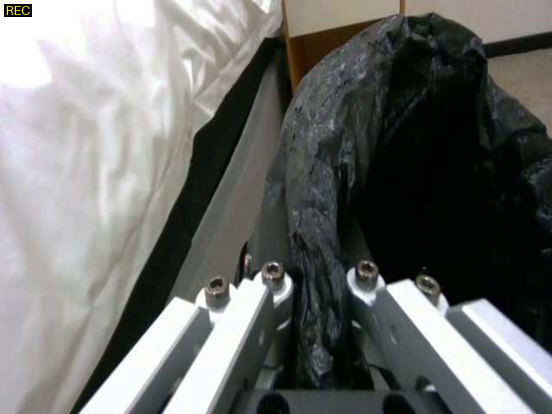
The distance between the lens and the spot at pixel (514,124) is 0.165 metres.
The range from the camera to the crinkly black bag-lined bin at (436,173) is 0.191 metres.
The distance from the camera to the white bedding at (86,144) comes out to 0.282 metres.
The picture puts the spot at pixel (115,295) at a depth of 0.308 metres.
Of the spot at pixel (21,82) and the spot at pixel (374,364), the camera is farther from the spot at pixel (21,82).
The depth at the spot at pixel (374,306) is 0.088 metres.
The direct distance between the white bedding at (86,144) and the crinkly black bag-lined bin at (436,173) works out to 0.316 metres.
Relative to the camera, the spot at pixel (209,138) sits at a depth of 0.650 metres.
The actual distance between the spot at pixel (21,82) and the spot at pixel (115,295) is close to 0.174 metres.
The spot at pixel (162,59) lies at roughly 0.400 metres from the camera.
